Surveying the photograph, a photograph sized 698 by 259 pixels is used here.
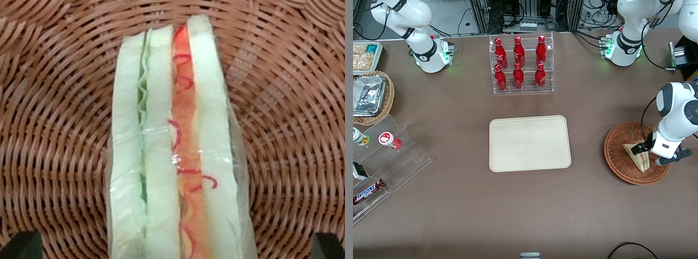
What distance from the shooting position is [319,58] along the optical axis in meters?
0.236

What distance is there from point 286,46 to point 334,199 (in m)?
0.089

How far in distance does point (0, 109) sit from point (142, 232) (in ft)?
0.446

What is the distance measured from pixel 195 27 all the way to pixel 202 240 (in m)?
0.097

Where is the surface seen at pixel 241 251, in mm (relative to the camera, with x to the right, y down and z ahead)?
(25, 43, 167)

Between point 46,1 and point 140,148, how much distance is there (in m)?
0.100

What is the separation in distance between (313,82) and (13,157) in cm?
17.1

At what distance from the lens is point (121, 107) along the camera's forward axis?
0.198 meters

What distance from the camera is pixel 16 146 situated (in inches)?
10.48

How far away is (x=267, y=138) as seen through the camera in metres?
0.249

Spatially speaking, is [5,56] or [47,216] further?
[47,216]

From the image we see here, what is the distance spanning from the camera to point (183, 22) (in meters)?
0.239

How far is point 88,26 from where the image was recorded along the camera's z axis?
0.246 m

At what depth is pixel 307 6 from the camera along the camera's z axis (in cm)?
22.6

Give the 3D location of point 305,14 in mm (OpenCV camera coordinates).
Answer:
(70, -61, 233)

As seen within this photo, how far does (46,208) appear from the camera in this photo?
272 mm

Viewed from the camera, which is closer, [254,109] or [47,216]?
[254,109]

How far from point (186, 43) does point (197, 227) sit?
8.3cm

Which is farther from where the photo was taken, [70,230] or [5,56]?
[70,230]

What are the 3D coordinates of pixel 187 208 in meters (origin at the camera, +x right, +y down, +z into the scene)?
(0.006, 0.029, 0.170)

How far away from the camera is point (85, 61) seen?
25.2 centimetres
